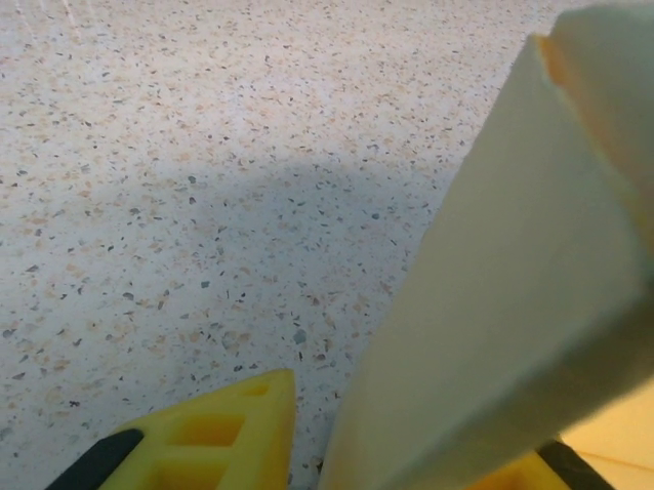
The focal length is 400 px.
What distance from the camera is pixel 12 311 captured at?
130 millimetres

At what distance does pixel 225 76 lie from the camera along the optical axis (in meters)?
0.217

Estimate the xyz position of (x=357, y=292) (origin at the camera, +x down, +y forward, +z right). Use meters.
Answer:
(0.018, 0.147, 0.011)

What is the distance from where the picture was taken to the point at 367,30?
26.4 centimetres

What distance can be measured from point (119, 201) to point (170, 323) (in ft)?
0.197

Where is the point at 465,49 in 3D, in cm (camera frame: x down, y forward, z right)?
(-13.0, 26.3, 9.2)

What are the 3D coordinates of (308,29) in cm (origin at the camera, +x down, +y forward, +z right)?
(-13.9, 25.6, -1.2)

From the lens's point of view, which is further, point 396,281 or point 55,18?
point 55,18

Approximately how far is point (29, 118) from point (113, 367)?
133mm

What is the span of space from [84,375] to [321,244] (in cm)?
9.0

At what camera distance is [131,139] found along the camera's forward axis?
0.592ft

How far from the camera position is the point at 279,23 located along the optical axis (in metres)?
0.257

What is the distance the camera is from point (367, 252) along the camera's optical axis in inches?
6.24

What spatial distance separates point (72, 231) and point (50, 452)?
0.254ft

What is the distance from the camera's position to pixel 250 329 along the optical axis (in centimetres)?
13.5

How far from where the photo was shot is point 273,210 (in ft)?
0.543

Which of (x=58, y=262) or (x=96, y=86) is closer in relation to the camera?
(x=58, y=262)

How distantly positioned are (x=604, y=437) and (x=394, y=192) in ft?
0.378

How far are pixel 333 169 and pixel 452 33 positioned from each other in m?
0.167

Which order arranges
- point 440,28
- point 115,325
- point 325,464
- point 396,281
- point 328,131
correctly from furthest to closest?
point 440,28
point 328,131
point 396,281
point 115,325
point 325,464

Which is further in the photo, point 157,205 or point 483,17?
point 483,17

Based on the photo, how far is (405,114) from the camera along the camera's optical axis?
0.702 ft

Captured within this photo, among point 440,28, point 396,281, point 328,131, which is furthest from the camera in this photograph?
point 440,28
